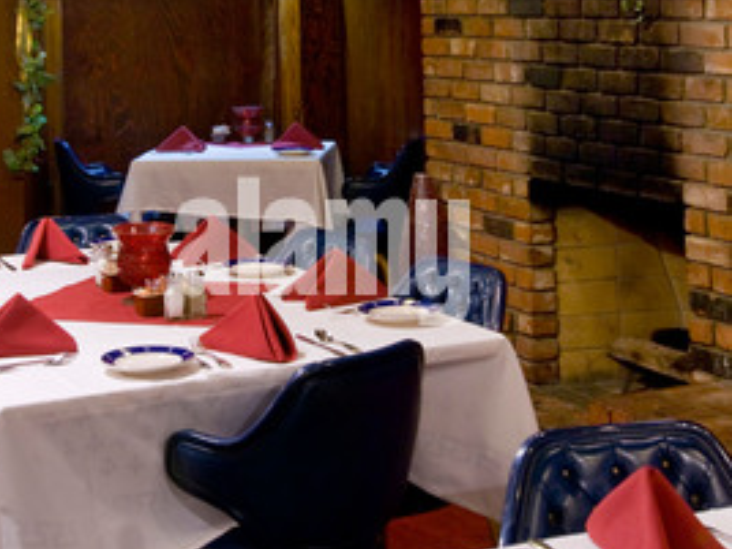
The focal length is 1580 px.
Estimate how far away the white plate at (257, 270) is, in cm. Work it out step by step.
Opposite edges: (229, 270), (286, 271)
Physical size ≈ 16.3 cm
Size in the image = √((286 − 229)² + (271 − 270)²) = 57 px
Depth = focal length × physical size / size in the image = 1580 × 16.3 / 57 = 451.8 cm
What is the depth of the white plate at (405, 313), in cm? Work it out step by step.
Opposite edges: (362, 316), (440, 313)
Physical size ≈ 19.0 cm
Size in the image = √((440 − 362)² + (316 − 313)²) = 78 px
Depth = focal length × physical size / size in the image = 1580 × 19.0 / 78 = 384.9 cm
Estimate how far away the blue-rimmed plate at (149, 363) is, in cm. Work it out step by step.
Opposite edges: (103, 363), (196, 359)
Physical size ≈ 20.6 cm
Size in the image = √((196 − 103)² + (363 − 359)²) = 93 px
Depth = focal length × physical size / size in the image = 1580 × 20.6 / 93 = 350.0 cm
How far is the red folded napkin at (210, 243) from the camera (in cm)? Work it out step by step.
Opposite edges: (171, 254), (257, 251)
Physical size ≈ 25.3 cm
Size in the image = √((257 − 171)² + (254 − 251)²) = 86 px
Depth = focal length × physical size / size in the image = 1580 × 25.3 / 86 = 464.8 cm
